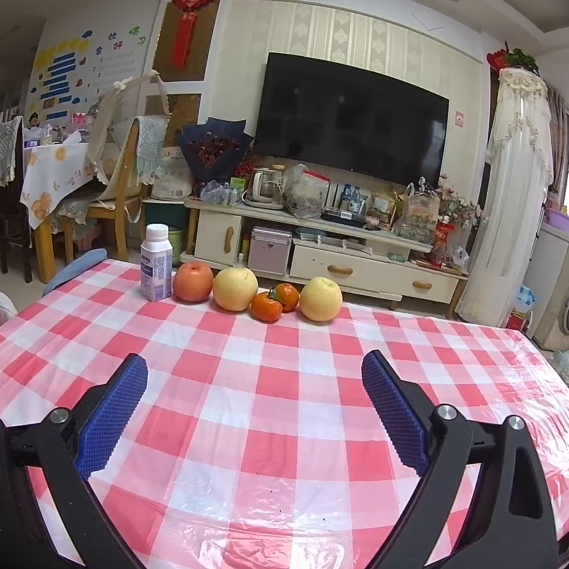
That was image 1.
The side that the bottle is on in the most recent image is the left.
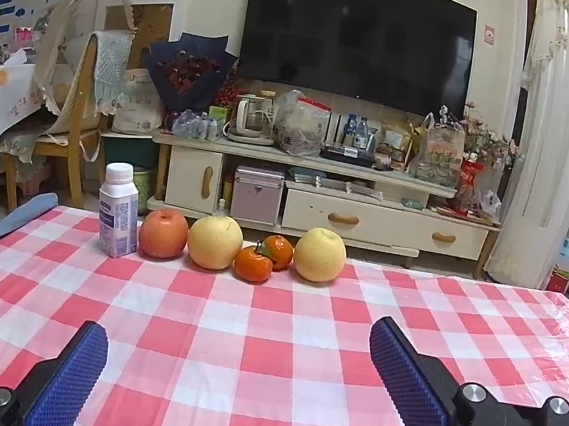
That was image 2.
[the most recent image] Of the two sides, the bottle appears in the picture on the left.
